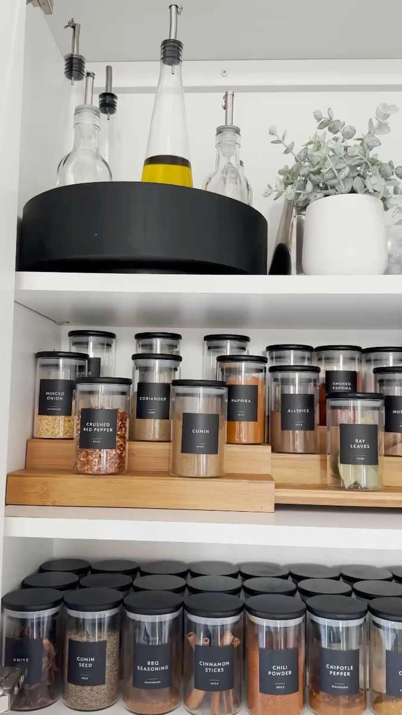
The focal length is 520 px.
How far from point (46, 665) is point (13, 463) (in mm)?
320

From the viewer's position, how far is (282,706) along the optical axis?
78cm

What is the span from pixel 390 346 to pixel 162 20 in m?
0.78

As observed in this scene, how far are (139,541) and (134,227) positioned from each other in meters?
0.67

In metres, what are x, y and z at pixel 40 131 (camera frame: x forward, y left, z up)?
(0.97, 0.30, 0.42)

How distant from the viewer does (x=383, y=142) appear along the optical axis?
3.65 feet

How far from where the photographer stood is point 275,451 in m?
0.90

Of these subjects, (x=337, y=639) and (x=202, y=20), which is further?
(x=202, y=20)

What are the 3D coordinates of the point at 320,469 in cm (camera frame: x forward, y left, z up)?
(88, -20, -19)

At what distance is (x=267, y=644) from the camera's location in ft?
2.61

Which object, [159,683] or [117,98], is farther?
[117,98]

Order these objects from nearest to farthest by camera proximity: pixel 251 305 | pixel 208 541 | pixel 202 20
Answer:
pixel 208 541 → pixel 251 305 → pixel 202 20

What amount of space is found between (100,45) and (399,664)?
127 cm

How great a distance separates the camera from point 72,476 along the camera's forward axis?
803mm

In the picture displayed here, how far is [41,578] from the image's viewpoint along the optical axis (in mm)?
928

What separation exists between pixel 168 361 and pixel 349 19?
747 mm

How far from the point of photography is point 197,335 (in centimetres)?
110

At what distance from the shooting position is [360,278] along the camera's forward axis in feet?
2.50

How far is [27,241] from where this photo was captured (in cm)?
80

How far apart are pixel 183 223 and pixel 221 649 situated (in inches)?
25.5

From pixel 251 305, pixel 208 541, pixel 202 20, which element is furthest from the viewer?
pixel 202 20

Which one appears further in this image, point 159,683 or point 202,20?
point 202,20

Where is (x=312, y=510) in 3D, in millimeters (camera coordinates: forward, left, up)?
(839, -181, -247)
